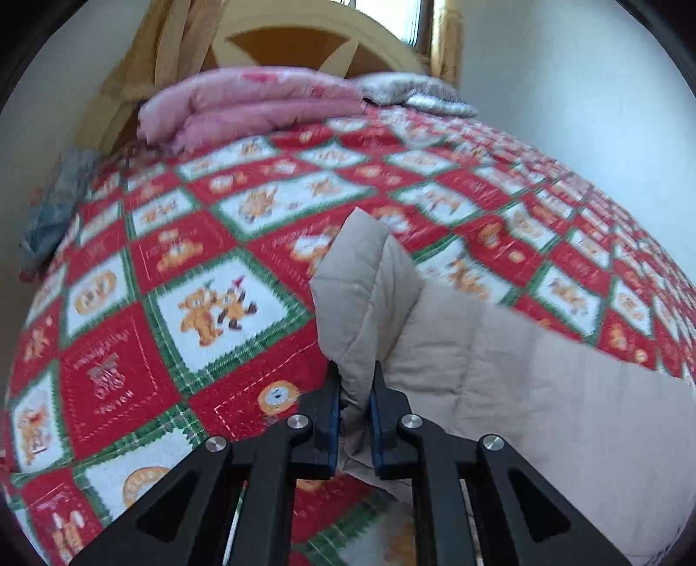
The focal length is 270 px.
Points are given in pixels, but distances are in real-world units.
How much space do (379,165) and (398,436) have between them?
0.343 metres

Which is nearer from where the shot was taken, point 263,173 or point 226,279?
point 226,279

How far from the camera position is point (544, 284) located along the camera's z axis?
0.208m

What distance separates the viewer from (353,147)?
37.8 centimetres

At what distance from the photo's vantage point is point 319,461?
62 mm

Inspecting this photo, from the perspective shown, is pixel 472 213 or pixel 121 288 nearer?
pixel 121 288

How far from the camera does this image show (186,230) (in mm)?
208

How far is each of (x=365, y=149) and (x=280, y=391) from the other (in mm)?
378

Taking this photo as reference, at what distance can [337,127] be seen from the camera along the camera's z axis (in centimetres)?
46.0

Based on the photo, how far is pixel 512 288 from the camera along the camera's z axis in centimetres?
20.0

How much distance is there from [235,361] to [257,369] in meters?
0.014

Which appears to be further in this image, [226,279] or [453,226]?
[453,226]

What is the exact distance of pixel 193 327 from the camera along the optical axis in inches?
5.69

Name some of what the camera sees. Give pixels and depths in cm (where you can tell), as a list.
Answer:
- wooden headboard (313,39)
- jacket (500,379)
- folded pink quilt (247,109): 37.3 cm

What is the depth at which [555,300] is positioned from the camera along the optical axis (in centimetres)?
19.5

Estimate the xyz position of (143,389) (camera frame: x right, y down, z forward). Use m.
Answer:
(-0.119, 0.052, 0.113)

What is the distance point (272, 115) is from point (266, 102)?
0.116 feet

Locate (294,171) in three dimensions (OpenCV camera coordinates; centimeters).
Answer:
(-7.0, -15.6, 29.7)
